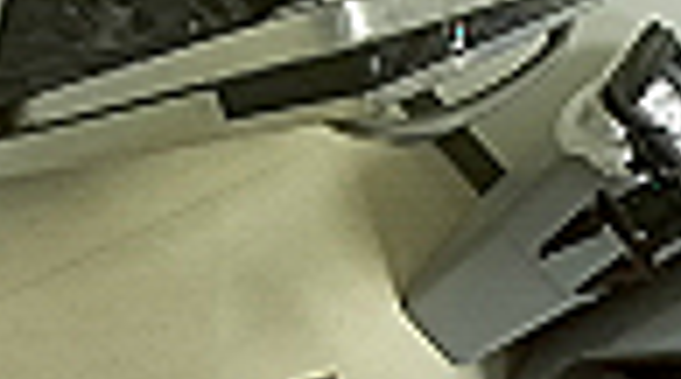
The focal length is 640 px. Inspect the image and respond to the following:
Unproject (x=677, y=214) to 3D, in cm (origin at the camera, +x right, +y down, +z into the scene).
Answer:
(33.6, 2.6, 60.2)

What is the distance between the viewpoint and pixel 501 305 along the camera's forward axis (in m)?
1.154

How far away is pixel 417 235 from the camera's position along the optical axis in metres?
1.512

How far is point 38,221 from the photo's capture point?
3.557 ft

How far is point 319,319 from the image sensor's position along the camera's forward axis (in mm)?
1241

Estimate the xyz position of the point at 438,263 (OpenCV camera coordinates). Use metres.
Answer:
(0.197, 0.146, 1.267)

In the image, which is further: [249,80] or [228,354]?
[228,354]

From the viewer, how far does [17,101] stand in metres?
0.729

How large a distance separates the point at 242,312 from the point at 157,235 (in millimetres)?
199

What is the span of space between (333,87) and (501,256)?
2.391ft

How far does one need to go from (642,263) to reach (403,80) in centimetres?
35.4

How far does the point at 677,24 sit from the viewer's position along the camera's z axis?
1.228 m

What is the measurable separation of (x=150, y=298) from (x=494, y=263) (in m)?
0.574

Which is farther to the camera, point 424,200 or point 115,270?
point 424,200

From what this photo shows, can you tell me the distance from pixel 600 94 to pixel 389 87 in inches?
20.49

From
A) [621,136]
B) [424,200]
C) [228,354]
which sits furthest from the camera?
[424,200]

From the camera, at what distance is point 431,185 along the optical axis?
164.8 centimetres

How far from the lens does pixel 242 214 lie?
1.292 metres

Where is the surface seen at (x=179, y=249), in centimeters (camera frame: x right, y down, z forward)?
(-27.7, 10.2, 117.8)

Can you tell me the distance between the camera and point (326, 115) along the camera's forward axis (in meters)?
0.466

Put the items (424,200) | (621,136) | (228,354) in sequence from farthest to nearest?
(424,200)
(228,354)
(621,136)

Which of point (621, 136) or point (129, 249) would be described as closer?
point (621, 136)

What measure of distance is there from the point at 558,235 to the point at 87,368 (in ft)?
2.305
